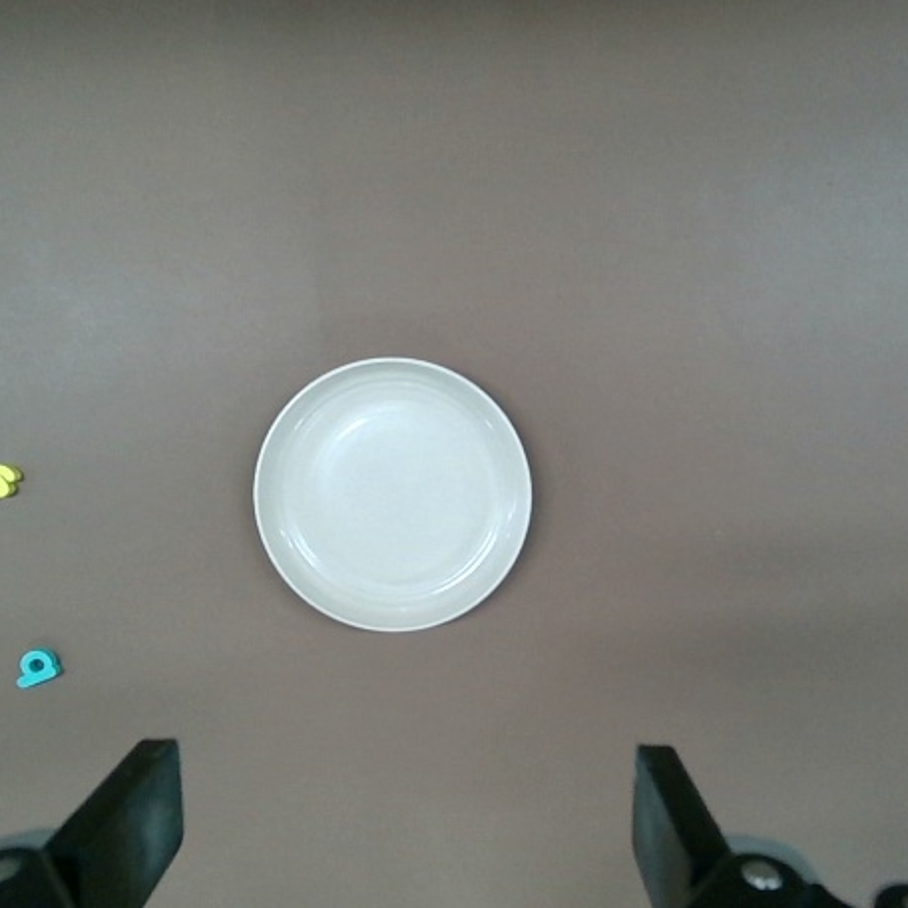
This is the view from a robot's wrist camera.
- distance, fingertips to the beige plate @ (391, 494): 41.3 cm.
